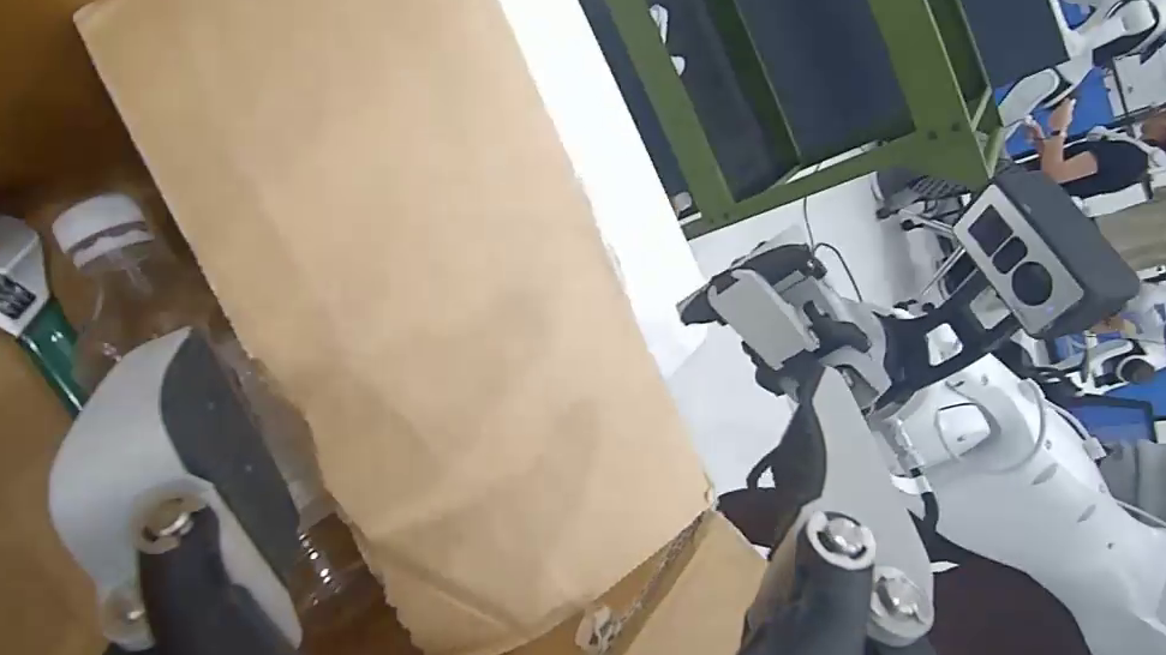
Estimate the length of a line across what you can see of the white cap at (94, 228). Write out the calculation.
Real size ≈ 3.1 cm
Edge pixels: (57, 243), (140, 211)
Size in the image = √((140 − 57)² + (243 − 211)²) = 89 px
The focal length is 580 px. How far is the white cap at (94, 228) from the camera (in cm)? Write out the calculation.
Depth = focal length × real size ÷ size in the image = 580 × 3.1 ÷ 89 = 20.2 cm
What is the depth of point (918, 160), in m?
0.729
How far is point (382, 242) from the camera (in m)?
0.182
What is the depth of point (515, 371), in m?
0.197
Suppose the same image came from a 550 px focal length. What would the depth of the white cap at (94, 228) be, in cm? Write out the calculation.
Depth = focal length × real size ÷ size in the image = 550 × 3.1 ÷ 89 = 19.2 cm
